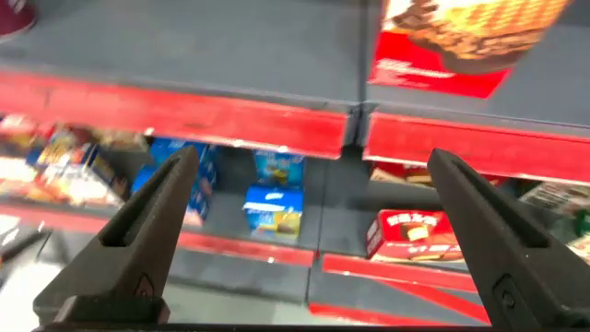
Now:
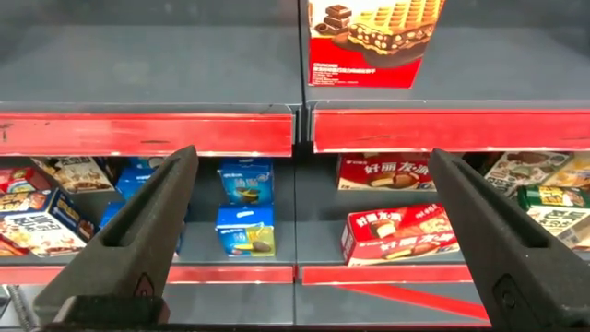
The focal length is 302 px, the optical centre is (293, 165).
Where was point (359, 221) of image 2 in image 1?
[390, 220]
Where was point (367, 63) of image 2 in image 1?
[444, 66]
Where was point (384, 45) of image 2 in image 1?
[470, 49]
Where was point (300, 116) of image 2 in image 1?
[354, 117]
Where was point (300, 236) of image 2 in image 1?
[326, 222]
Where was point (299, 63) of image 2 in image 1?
[359, 49]
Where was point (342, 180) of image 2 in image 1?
[377, 170]
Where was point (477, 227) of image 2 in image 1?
on the gripper
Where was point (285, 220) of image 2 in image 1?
[312, 204]
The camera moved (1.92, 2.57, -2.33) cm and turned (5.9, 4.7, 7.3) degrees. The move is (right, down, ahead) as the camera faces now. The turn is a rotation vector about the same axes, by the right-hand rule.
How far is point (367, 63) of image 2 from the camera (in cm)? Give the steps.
Same point in image 1: (444, 66)
Lens distortion: small
Without the rotation = (444, 66) rotated by (-5.9, -4.7, -7.3) degrees = (399, 87)
Parallax in x = 399 − 367 = 32 px
Pixels from centre = 399 − 293 = 106 px
Depth = (focal length × move right − pixels from centre × move ahead) ÷ parallax = (302 × 1.92 − 106 × (-2.33)) ÷ 32 = (579.84 − (-246.98)) ÷ 32 = 826.82 ÷ 32 = 25.8 cm
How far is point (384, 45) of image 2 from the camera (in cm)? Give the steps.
Same point in image 1: (470, 49)
Lens distortion: small
Without the rotation = (470, 49) rotated by (-5.9, -4.7, -7.3) degrees = (420, 69)
Parallax in x = 420 − 384 = 36 px
Pixels from centre = 420 − 293 = 127 px
Depth = (focal length × move right − pixels from centre × move ahead) ÷ parallax = (302 × 1.92 − 127 × (-2.33)) ÷ 36 = (579.84 − (-295.91)) ÷ 36 = 875.75 ÷ 36 = 24.3 cm
